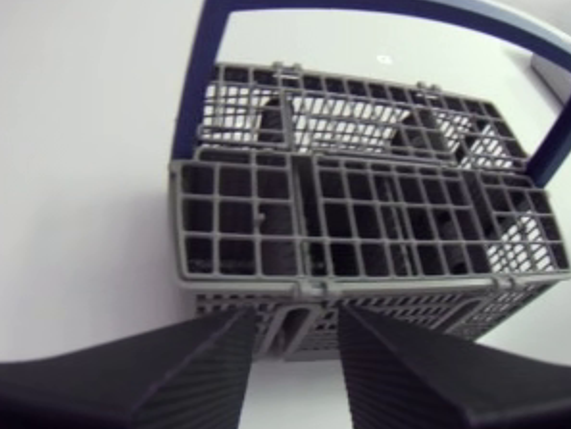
Distance of the basket @ (364, 224) from the lens?
Answer:
8.2 in
Depth of the spot at (248, 270) from the viewer?
Answer:
7.0 in
does the spot at (347, 54) sit further than 40 in away from the lens
Answer:
No
If I'm looking through this camera, how far away is the spot at (539, 351)?
Answer:
12.2 in
What depth does the camera see the spot at (379, 227) at?
Answer:
8.0 in
distance from camera to the spot at (397, 227)?
Answer:
8.1 in
Camera-wise, the spot at (45, 277) or the spot at (416, 316), which is closer?
Answer:
The spot at (416, 316)
